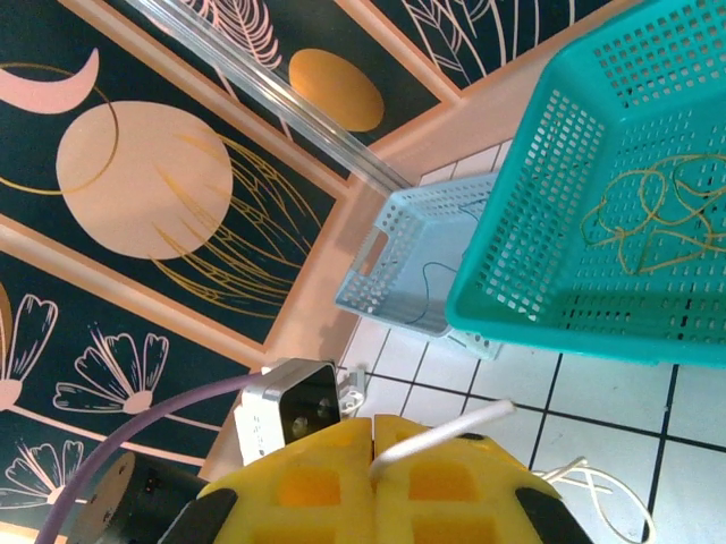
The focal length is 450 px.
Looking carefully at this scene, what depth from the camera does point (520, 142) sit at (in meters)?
0.47

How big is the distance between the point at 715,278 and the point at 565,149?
0.21m

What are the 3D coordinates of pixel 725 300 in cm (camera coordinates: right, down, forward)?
(27.2, 1.8, 33.3)

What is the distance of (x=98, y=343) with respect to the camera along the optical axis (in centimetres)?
64.8

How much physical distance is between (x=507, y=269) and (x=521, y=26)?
29.7 centimetres

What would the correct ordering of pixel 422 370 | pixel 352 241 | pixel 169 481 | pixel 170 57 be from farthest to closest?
pixel 352 241, pixel 170 57, pixel 422 370, pixel 169 481

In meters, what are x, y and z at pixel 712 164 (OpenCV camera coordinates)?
(0.311, -0.099, 0.394)

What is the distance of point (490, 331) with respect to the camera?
366mm

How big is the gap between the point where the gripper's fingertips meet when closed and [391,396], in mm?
522

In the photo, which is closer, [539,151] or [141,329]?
[539,151]

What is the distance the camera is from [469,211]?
2.081 feet

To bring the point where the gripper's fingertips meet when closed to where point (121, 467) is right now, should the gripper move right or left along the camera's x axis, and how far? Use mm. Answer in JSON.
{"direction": "left", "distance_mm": 132}

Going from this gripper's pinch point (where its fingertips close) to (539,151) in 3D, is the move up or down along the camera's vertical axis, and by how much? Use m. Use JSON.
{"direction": "up", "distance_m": 0.168}

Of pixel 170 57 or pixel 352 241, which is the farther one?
pixel 352 241

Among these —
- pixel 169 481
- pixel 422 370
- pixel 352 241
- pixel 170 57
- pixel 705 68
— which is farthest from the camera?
pixel 352 241

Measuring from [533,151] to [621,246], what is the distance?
14.1 centimetres

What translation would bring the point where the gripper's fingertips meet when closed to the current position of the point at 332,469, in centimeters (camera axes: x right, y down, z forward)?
(-0.7, -0.4, -2.3)

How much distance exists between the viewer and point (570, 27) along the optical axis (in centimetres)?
49.6

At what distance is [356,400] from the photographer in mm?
644

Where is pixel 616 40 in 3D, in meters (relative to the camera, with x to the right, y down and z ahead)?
(0.258, -0.241, 0.451)

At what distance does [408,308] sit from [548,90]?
33.8 cm

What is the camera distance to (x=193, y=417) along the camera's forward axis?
2.317ft

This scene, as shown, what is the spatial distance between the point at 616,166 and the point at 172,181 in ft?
2.05

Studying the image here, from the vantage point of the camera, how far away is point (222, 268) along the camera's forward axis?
74.8cm

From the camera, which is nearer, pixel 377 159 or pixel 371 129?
pixel 371 129

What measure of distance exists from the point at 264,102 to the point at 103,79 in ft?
0.82

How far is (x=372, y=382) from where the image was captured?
2.139 feet
